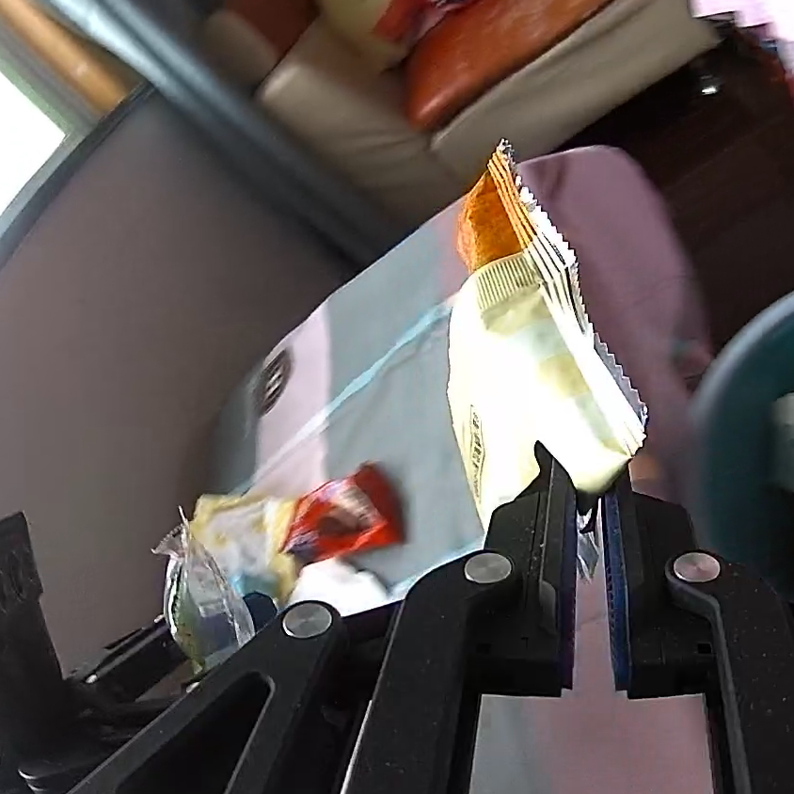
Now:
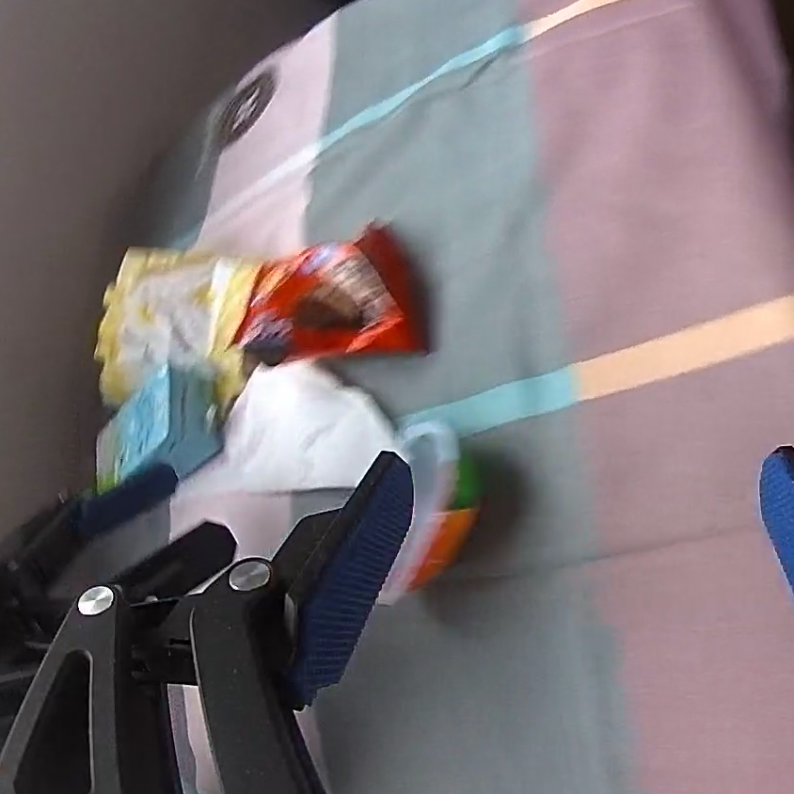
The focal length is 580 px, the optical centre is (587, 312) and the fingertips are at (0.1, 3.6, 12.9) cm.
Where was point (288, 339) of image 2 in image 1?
[315, 544]
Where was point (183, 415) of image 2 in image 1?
[257, 605]
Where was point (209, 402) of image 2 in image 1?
[273, 595]
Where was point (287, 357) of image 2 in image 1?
[317, 556]
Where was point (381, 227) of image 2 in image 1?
[371, 464]
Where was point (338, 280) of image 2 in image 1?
[343, 503]
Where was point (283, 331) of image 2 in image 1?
[312, 539]
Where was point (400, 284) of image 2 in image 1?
[384, 501]
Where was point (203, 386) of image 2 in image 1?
[268, 586]
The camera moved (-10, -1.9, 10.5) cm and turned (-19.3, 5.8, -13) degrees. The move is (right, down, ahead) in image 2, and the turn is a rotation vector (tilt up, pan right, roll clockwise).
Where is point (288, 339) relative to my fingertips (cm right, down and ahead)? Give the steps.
Match in image 1: (315, 544)
Lens distortion: too large to triangulate
Depth ≈ 23.3 cm
Right of the camera ≈ -13.3 cm
Down from the camera ≈ 1.2 cm
Offset = (right, down, depth) - fingertips = (-13.3, 1.2, 23.3) - (0.1, 3.6, 12.9) = (-13.4, -2.4, 10.4) cm
Between the fingers? no
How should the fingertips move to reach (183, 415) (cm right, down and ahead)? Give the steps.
Match in image 1: (257, 605)
Lens distortion: too large to triangulate
Depth ≈ 26.0 cm
Right of the camera ≈ -22.3 cm
Down from the camera ≈ 5.7 cm
Offset = (right, down, depth) - fingertips = (-22.3, 5.7, 26.0) - (0.1, 3.6, 12.9) = (-22.4, 2.1, 13.1) cm
Between the fingers? no
